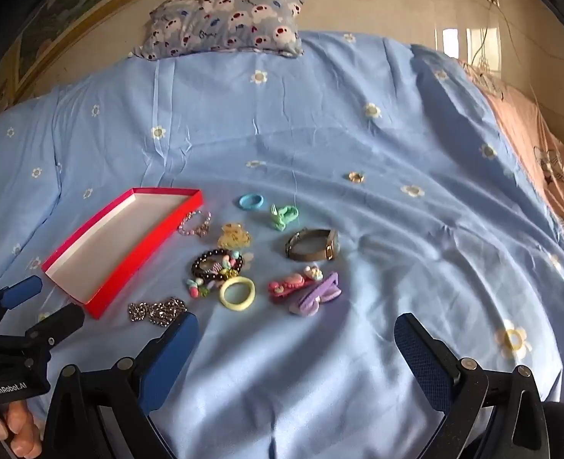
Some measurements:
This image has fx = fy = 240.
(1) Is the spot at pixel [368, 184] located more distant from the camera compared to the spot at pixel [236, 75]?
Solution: Nope.
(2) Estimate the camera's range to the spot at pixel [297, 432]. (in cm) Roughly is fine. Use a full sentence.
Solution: The estimated depth of the spot at pixel [297, 432] from the camera is 11 centimeters.
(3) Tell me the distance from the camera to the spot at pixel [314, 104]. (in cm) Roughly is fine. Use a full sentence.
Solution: From the lens, the spot at pixel [314, 104] is about 56 centimeters away.
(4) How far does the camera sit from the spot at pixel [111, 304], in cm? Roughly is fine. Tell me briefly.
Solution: The spot at pixel [111, 304] sits 22 centimeters from the camera.
